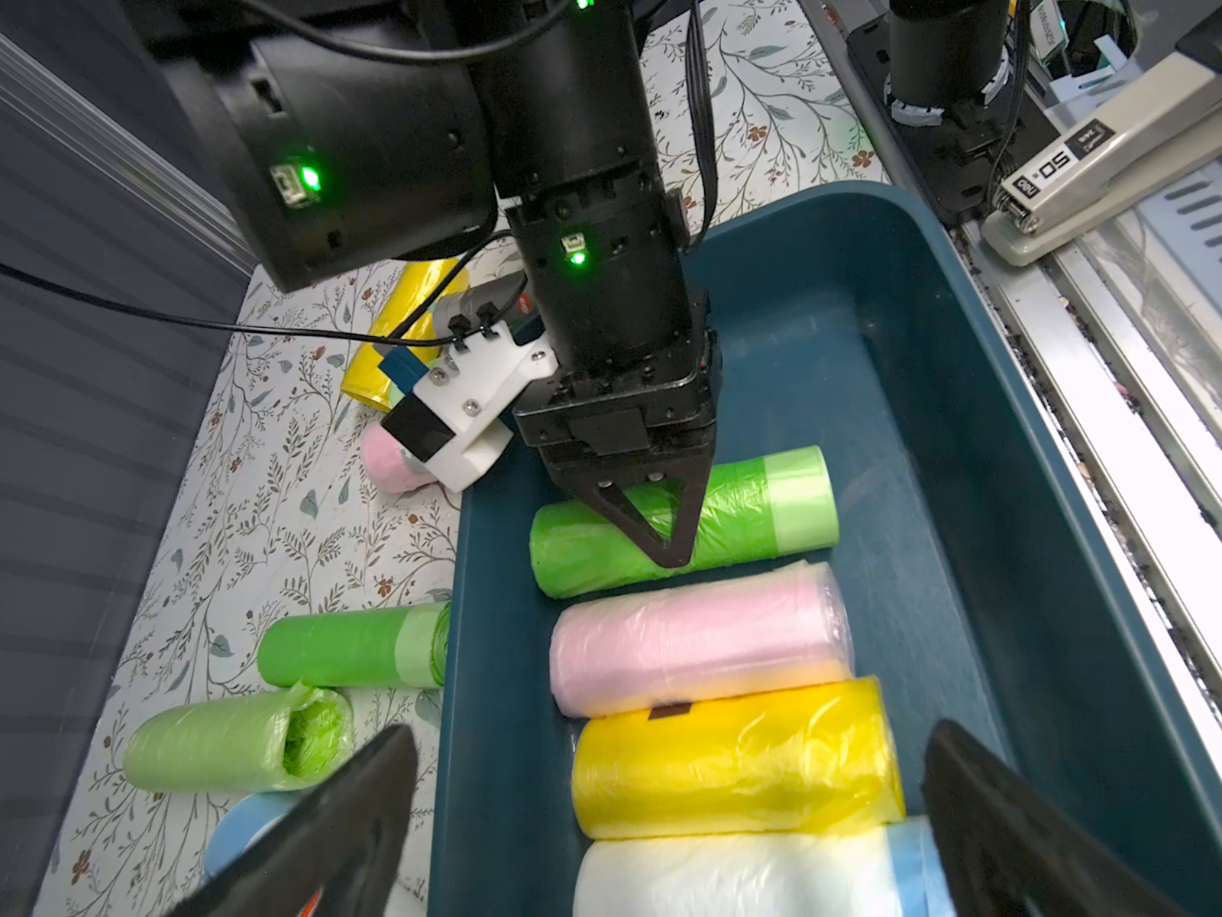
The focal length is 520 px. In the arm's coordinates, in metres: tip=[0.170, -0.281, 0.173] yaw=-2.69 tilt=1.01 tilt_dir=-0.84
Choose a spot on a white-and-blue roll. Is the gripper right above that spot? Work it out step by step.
White-and-blue roll: pixel (734, 873)
Going straight down, the gripper lands at: (789, 744)
Offset right in the image ≈ -0.025 m
Offset up in the image ≈ -0.037 m
Image right, in the arm's axes = (cos(yaw), sin(yaw)) = (cos(-2.69), sin(-2.69)) = (-0.900, -0.436)
Image up, in the arm's axes = (-sin(yaw), cos(yaw)) = (0.436, -0.900)
Move = offset right · image right + offset up · image up = -0.025 · (-0.900, -0.436) + (-0.037) · (0.436, -0.900) = (0.006, 0.044) m
Goal = tip + move = (0.170, -0.281) + (0.006, 0.044) = (0.176, -0.237) m
Length of the move = √(0.006² + 0.044²) = 0.044 m
Lined up (within 0.02 m)? 0.044 ≥ 0.02, so no
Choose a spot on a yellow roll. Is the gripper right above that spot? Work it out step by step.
Yellow roll: pixel (734, 763)
Going straight down, the gripper lands at: (789, 744)
Offset right in the image ≈ -0.021 m
Offset up in the image ≈ -0.007 m
Image right, in the arm's axes = (cos(yaw), sin(yaw)) = (cos(-2.69), sin(-2.69)) = (-0.900, -0.436)
Image up, in the arm's axes = (-sin(yaw), cos(yaw)) = (0.436, -0.900)
Move = offset right · image right + offset up · image up = -0.021 · (-0.900, -0.436) + (-0.007) · (0.436, -0.900) = (0.016, 0.015) m
Goal = tip + move = (0.170, -0.281) + (0.016, 0.015) = (0.186, -0.266) m
Length of the move = √(0.016² + 0.015²) = 0.022 m
Lined up (within 0.02 m)? 0.022 ≥ 0.02, so no
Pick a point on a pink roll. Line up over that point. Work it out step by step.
Pink roll: pixel (696, 636)
Going straight down, the gripper lands at: (789, 744)
Offset right in the image ≈ -0.033 m
Offset up in the image ≈ 0.036 m
Image right, in the arm's axes = (cos(yaw), sin(yaw)) = (cos(-2.69), sin(-2.69)) = (-0.900, -0.436)
Image up, in the arm's axes = (-sin(yaw), cos(yaw)) = (0.436, -0.900)
Move = offset right · image right + offset up · image up = -0.033 · (-0.900, -0.436) + 0.036 · (0.436, -0.900) = (0.045, -0.018) m
Goal = tip + move = (0.170, -0.281) + (0.045, -0.018) = (0.215, -0.299) m
Length of the move = √(0.045² + (-0.018)²) = 0.048 m
Lined up before moving (within 0.02 m)? 0.048 ≥ 0.02, so no
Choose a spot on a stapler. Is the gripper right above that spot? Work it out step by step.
Stapler: pixel (1139, 134)
Going straight down, the gripper lands at: (789, 744)
Offset right in the image ≈ 0.181 m
Offset up in the image ≈ 0.226 m
Image right, in the arm's axes = (cos(yaw), sin(yaw)) = (cos(-2.69), sin(-2.69)) = (-0.900, -0.436)
Image up, in the arm's axes = (-sin(yaw), cos(yaw)) = (0.436, -0.900)
Move = offset right · image right + offset up · image up = 0.181 · (-0.900, -0.436) + 0.226 · (0.436, -0.900) = (-0.064, -0.282) m
Goal = tip + move = (0.170, -0.281) + (-0.064, -0.282) = (0.106, -0.563) m
Length of the move = √((-0.064)² + (-0.282)²) = 0.289 m
Lined up (within 0.02 m)? 0.289 ≥ 0.02, so no
